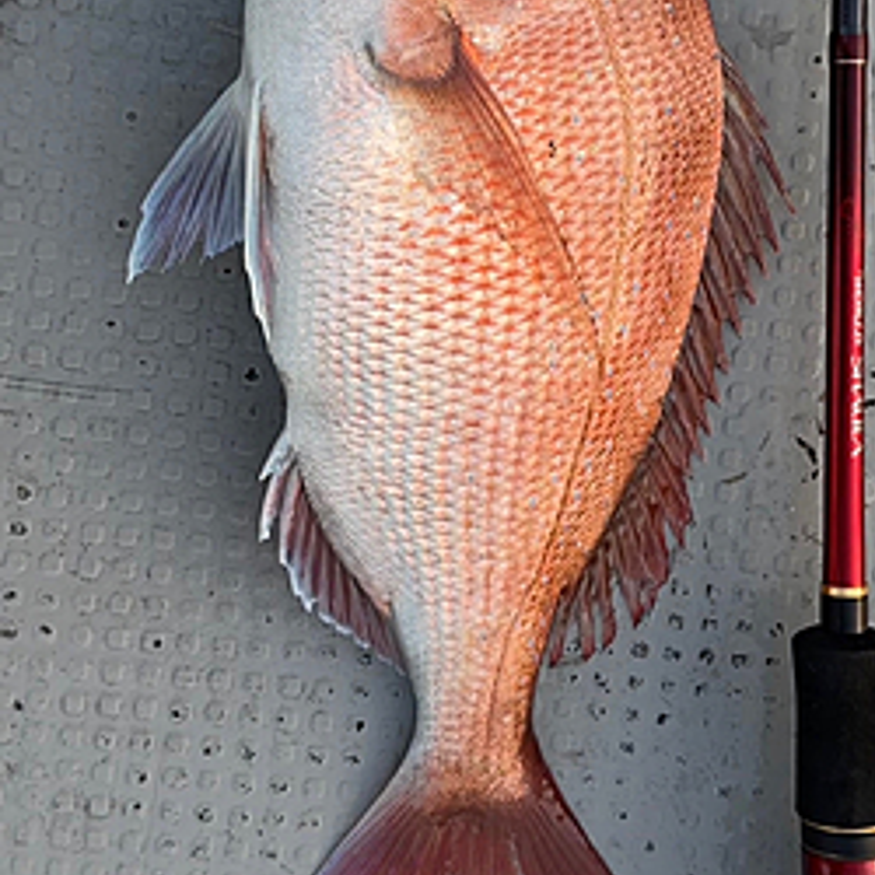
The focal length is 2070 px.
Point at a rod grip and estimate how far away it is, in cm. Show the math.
Pixel: (841, 736)
Opposite edges: (841, 635), (841, 855)
Apparent span = 855 − 635 = 220 px
True span ≈ 6.3 cm
Depth = focal length × true span / apparent span = 2070 × 6.3 / 220 = 59.3 cm
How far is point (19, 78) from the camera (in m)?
0.607
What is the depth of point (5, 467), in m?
0.612
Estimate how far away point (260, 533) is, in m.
0.596
